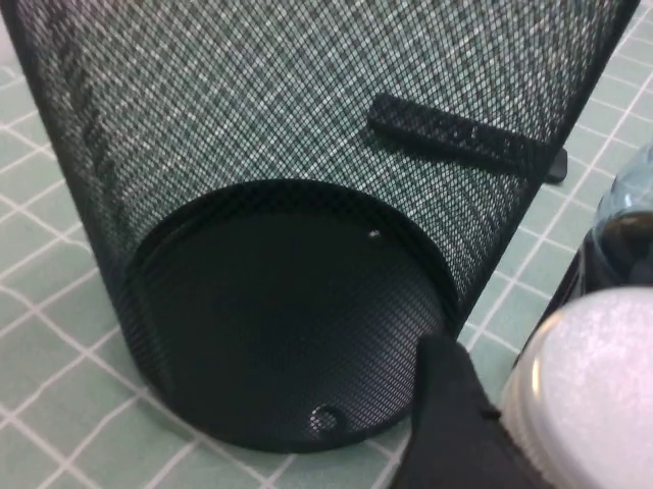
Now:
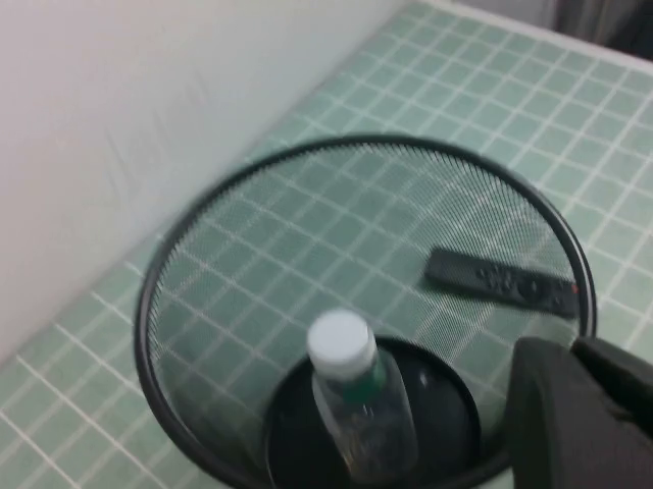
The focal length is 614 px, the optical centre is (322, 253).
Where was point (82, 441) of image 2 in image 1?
out of view
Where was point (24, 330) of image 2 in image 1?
out of view
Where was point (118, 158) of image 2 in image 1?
out of view
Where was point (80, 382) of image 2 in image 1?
out of view
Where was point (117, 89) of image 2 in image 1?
out of view
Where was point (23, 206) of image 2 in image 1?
out of view
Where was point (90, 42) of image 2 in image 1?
out of view
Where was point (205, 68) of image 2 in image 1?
out of view
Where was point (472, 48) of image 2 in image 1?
out of view
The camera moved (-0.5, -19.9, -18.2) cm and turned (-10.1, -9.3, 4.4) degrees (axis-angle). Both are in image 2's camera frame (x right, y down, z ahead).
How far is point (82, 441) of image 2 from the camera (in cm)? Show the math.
Same point in image 1: out of view, so can't triangulate
Depth ~ 57.4 cm
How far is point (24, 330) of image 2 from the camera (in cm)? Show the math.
Same point in image 1: out of view, so can't triangulate
Depth ~ 61.6 cm
